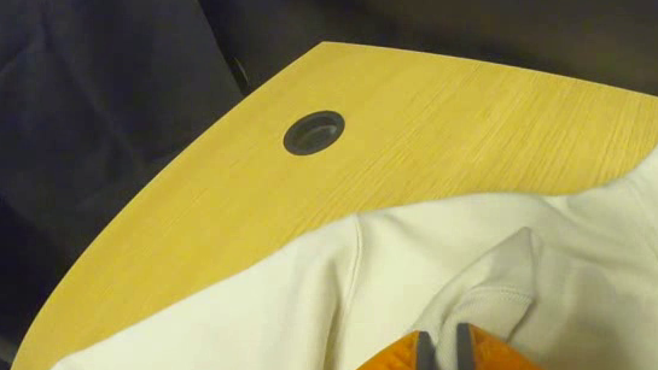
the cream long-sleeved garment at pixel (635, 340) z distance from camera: 110 mm
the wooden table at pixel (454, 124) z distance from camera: 265 mm
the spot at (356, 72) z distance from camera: 373 mm
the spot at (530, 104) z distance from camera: 251 mm
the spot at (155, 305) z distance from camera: 251 mm
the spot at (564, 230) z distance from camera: 158 mm
